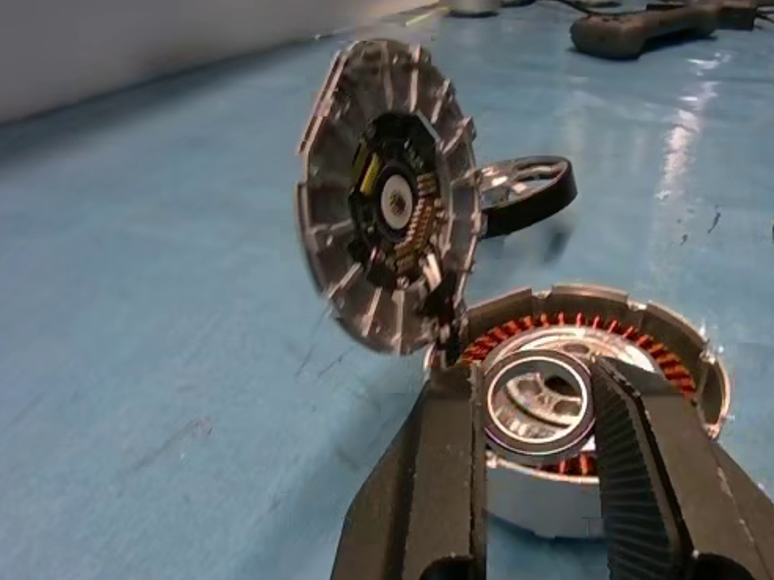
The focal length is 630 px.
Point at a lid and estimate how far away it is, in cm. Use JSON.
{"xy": [389, 203], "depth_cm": 18.8}
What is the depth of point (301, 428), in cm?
22.0
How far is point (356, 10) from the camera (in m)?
0.794
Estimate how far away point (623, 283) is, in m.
0.293
